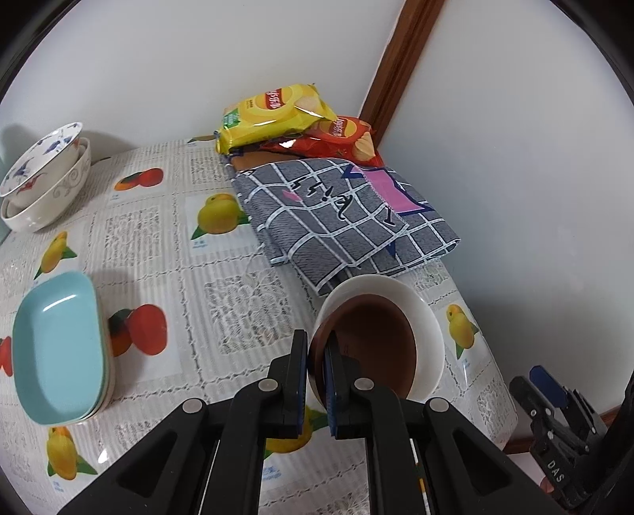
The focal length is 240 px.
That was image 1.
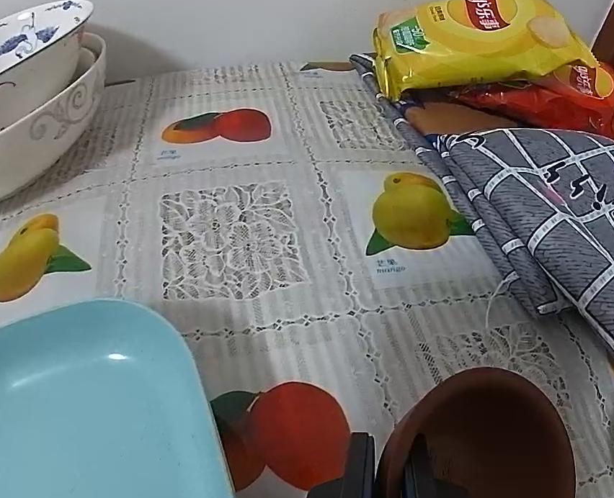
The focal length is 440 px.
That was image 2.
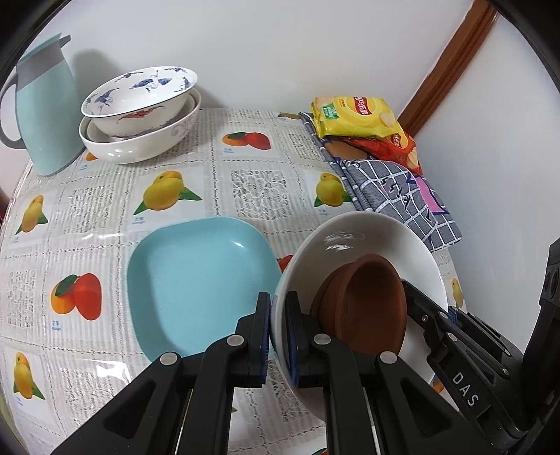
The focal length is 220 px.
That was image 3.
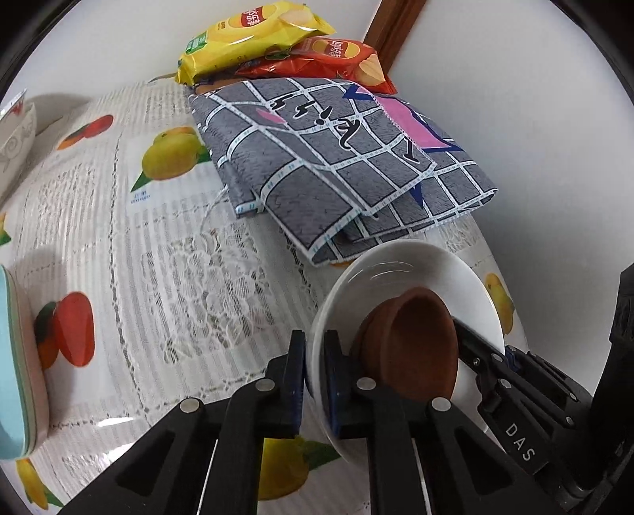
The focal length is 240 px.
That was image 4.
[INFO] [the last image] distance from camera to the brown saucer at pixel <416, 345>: 123 mm
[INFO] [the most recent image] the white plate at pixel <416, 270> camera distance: 127 mm
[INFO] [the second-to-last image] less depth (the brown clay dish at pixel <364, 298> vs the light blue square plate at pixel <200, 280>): The brown clay dish
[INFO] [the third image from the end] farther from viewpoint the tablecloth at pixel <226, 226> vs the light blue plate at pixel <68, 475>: The tablecloth
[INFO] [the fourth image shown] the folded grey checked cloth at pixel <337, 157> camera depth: 167 mm
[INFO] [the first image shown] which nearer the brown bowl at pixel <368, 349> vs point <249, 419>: Point <249, 419>
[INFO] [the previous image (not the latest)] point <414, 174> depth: 396 mm
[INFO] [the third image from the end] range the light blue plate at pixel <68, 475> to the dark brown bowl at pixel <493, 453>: 167 mm
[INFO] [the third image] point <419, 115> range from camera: 451 mm
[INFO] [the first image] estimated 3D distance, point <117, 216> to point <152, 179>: 86 mm
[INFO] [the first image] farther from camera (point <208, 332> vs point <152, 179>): Point <152, 179>
